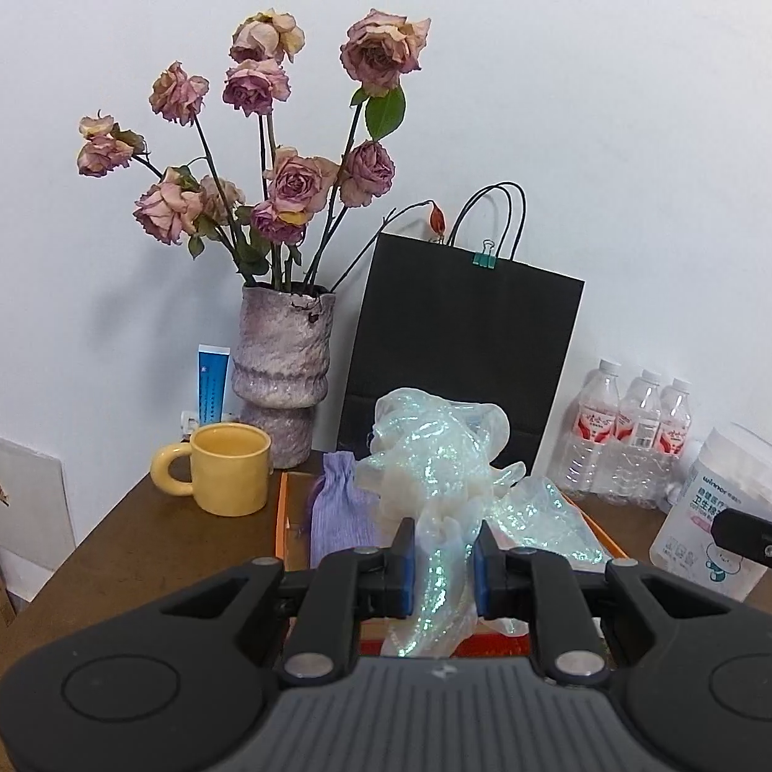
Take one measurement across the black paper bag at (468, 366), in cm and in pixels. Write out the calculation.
Actual size ≈ 25.3 cm
Opposite edges: (354, 340), (557, 387)
Size in the image = sqrt((557 - 354)^2 + (387 - 340)^2) = 208 px
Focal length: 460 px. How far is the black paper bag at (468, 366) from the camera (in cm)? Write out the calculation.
Distance from the camera = focal length * actual size / size in the image = 460 * 25.3 / 208 = 56.0 cm
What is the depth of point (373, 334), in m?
0.540
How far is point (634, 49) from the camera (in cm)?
52.8
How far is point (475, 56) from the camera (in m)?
0.531
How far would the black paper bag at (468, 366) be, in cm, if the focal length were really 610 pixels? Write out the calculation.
Distance from the camera = focal length * actual size / size in the image = 610 * 25.3 / 208 = 74.2 cm
